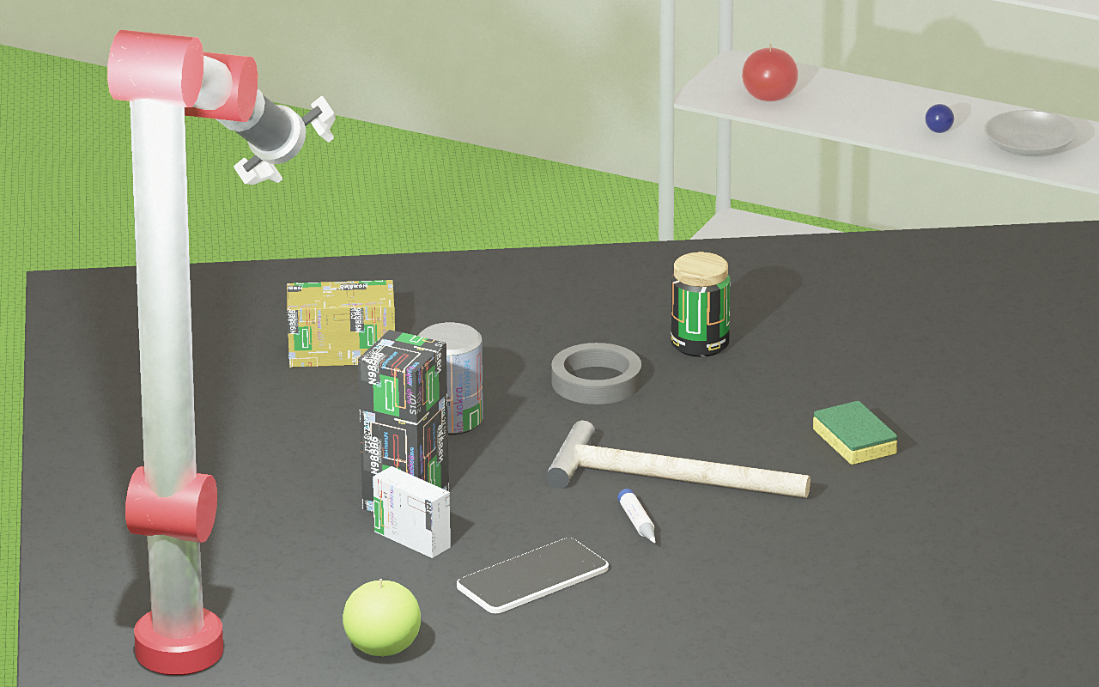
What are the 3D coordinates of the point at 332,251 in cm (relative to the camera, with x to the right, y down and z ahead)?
(-36.2, -15.4, 753.1)

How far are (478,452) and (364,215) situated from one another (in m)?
2.585

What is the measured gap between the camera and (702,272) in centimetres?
524.3

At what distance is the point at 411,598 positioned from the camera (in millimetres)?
4703

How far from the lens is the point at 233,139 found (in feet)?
25.944

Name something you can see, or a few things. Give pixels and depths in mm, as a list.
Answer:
- phone [531, 575]: 4846 mm

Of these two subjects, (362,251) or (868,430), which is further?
(362,251)

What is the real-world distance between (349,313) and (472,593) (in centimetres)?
54.6

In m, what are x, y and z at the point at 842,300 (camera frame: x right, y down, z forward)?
(0.352, -0.051, 5.411)

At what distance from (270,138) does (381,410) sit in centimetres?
32.1

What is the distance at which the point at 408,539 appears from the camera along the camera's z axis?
490.9cm

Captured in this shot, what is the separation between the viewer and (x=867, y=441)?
16.610ft

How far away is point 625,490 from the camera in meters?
4.983

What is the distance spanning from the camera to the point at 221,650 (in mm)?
4713

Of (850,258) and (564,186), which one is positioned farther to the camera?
(564,186)

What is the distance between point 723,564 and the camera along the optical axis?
487.9cm

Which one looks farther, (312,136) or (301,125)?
(312,136)

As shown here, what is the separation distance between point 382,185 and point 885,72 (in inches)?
35.82
